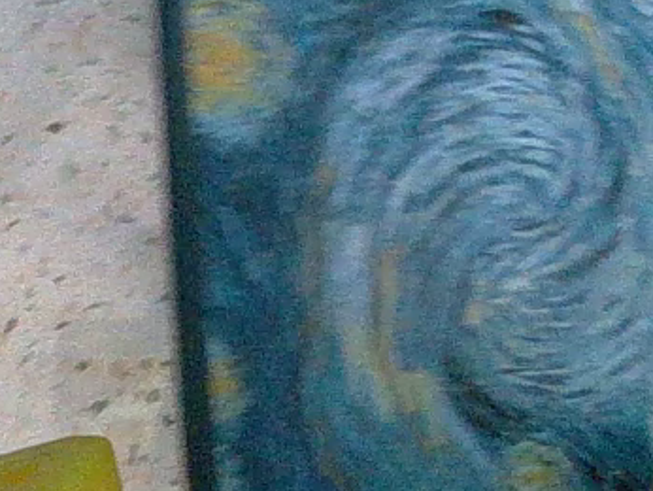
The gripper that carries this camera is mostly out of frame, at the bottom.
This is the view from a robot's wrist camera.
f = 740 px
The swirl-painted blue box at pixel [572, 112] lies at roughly 9.0cm from the camera.
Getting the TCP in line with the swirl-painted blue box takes 2.3cm right and 4.2cm up.
